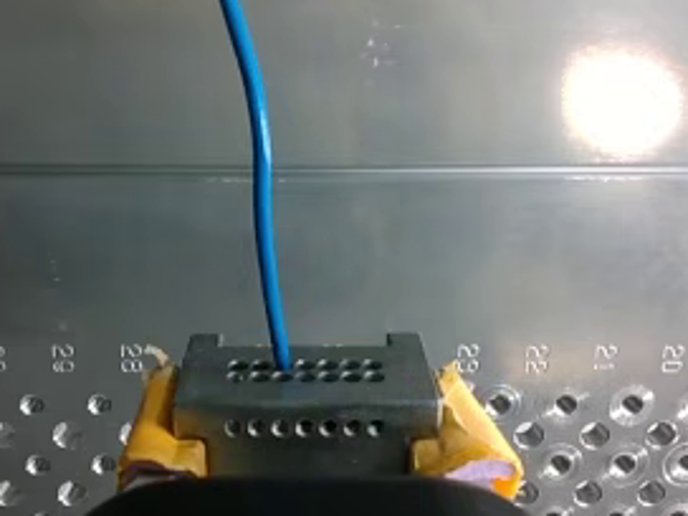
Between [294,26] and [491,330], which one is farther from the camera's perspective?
[491,330]

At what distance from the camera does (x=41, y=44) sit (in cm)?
19.7

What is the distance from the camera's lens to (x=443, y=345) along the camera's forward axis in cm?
22.6

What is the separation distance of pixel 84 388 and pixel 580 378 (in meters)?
0.148

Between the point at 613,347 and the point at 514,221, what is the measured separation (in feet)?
0.163

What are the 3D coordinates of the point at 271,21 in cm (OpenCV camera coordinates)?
(-1.9, -6.1, 20.0)

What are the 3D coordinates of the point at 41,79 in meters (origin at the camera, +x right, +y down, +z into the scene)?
(-0.080, -0.047, 0.199)

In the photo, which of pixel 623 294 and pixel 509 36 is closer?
pixel 509 36

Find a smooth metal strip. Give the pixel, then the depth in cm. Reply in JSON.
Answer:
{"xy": [6, 256], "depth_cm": 21.0}

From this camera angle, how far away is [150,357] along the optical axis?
220mm

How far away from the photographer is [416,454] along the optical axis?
4.87 inches

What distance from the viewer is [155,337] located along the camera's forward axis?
0.219 m

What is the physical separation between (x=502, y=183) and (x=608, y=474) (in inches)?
3.89

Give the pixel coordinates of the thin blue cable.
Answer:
(261, 165)

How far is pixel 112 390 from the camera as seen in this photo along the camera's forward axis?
22.2 centimetres

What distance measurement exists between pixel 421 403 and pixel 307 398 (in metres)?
0.019

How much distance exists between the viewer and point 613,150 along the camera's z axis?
0.215m

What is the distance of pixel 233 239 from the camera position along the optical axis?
213mm
